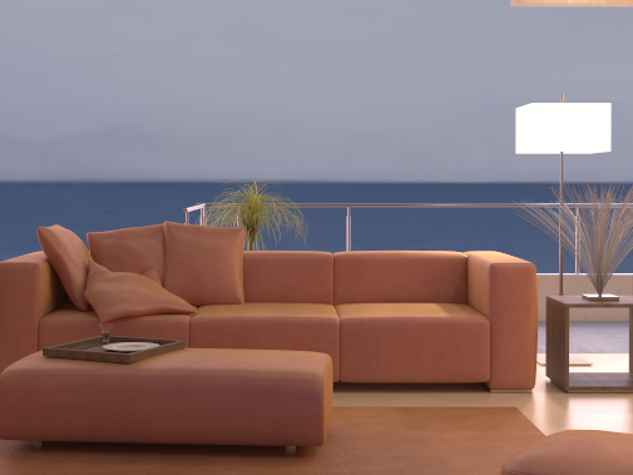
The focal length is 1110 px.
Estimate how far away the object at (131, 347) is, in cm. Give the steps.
Edge pixels: (102, 347), (158, 347)
Physical size ≈ 23.9 cm
Size in the image = 158 - 102 = 56 px
Depth = focal length · physical size / size in the image = 1110 · 23.9 / 56 = 473.7 cm
